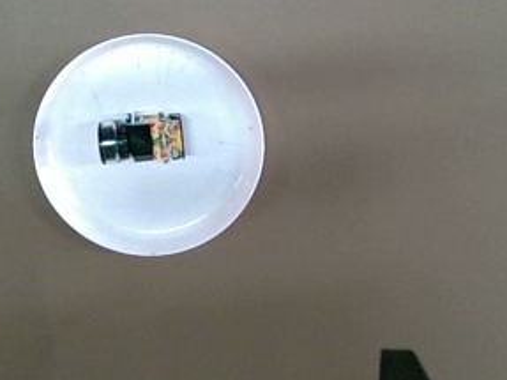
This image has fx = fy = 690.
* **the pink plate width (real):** 18.8 cm
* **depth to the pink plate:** 58.4 cm
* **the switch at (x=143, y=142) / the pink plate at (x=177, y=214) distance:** 8.2 cm
